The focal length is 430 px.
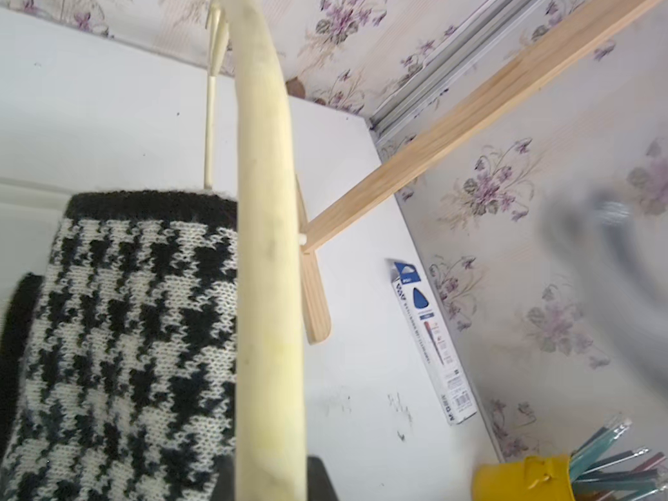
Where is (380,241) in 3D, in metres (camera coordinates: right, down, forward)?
(0.062, -0.013, 0.647)

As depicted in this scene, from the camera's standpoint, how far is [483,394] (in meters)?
0.732

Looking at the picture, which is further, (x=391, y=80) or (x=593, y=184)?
(x=391, y=80)

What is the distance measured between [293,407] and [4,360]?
296 mm

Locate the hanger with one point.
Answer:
(268, 251)

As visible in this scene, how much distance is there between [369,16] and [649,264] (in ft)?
1.565

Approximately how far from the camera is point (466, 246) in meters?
0.753

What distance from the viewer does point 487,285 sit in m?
0.730

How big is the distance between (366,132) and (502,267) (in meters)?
0.300

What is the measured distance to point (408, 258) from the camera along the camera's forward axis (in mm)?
678

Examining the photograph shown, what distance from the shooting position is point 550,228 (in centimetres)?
67.0

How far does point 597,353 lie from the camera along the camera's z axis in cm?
63.3

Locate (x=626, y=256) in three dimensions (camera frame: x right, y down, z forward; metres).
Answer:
(0.367, 0.006, 0.612)

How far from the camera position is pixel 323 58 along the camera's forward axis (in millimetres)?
670

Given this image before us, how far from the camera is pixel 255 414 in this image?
0.074 meters

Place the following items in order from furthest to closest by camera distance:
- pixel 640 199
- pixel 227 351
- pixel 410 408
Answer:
pixel 640 199
pixel 410 408
pixel 227 351

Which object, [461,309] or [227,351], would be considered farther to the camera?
[461,309]

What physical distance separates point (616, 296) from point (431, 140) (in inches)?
15.10
